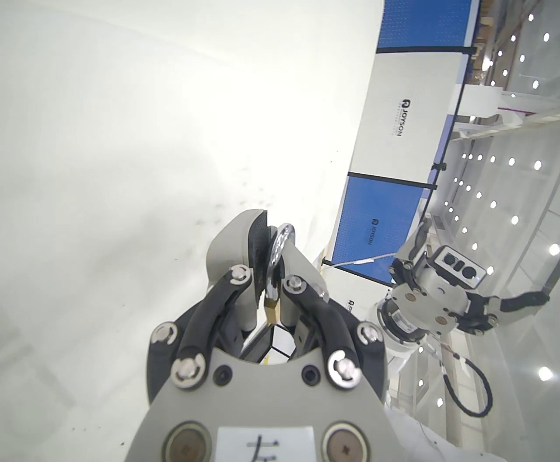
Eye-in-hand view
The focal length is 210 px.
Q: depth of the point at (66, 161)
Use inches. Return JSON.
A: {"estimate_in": 3.2}
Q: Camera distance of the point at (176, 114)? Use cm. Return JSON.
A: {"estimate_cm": 11.5}
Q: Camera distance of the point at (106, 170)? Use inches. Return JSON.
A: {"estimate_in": 3.7}
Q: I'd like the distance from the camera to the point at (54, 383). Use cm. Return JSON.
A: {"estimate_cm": 9.9}
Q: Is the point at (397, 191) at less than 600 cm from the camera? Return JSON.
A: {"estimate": true}
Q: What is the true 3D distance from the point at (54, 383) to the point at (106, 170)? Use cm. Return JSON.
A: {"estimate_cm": 11.6}
